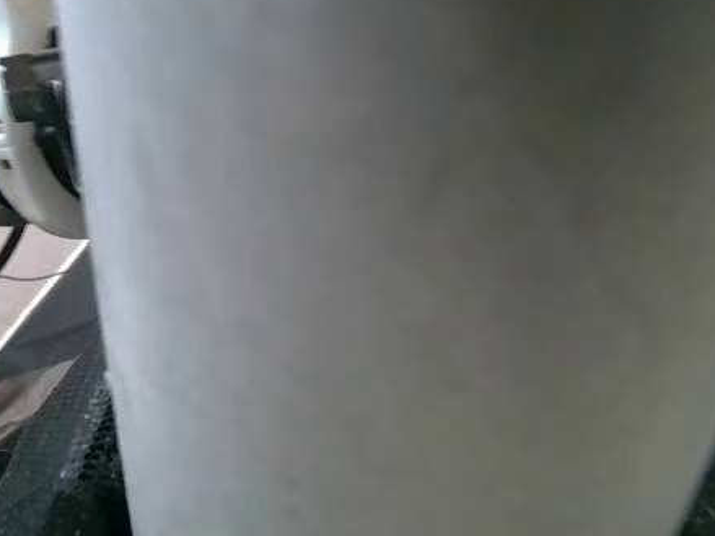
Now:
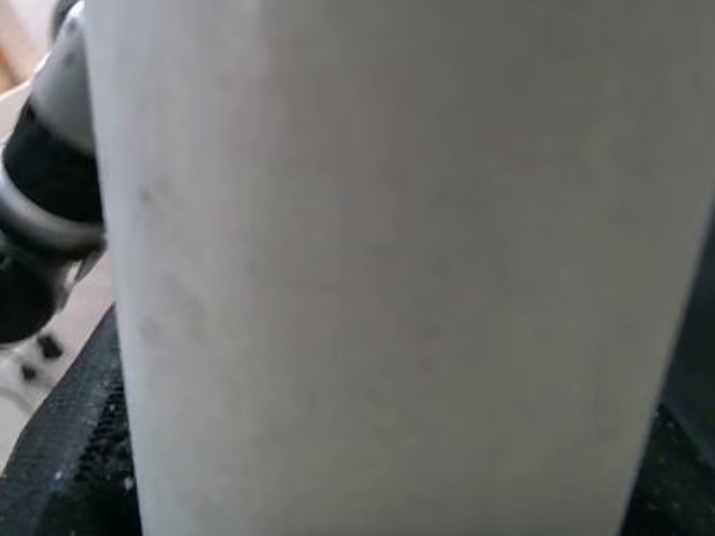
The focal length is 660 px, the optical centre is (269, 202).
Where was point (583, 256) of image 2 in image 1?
out of view
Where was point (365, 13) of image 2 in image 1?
out of view
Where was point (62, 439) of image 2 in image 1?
on the gripper
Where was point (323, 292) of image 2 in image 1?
out of view
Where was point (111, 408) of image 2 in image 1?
on the gripper
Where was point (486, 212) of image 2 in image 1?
out of view
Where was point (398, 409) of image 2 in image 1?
out of view
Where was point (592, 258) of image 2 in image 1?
out of view
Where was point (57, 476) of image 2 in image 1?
on the gripper
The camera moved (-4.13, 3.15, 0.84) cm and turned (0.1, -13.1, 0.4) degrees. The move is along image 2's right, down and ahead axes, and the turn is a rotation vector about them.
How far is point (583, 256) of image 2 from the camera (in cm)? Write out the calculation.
In image 1: out of view, so can't triangulate
Estimated depth ≈ 4.7 cm
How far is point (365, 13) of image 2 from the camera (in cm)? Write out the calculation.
In image 1: out of view, so can't triangulate
Estimated depth ≈ 4.1 cm
